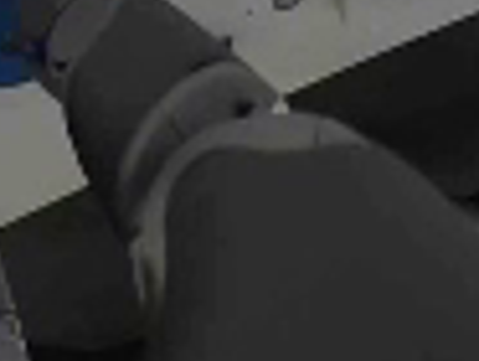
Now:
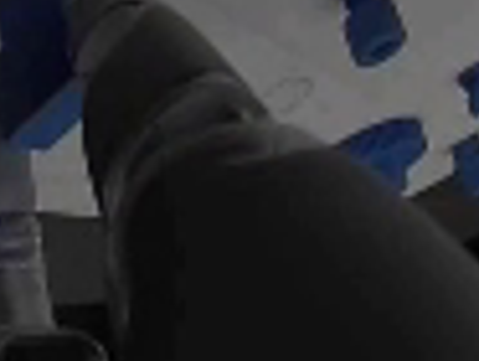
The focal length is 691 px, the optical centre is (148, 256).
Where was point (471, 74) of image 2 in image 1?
out of view
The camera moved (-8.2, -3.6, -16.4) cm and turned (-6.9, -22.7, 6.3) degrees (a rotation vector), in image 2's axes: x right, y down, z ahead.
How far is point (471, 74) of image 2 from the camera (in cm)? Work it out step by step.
Match in image 1: out of view, so can't triangulate
Estimated depth ≈ 26.2 cm
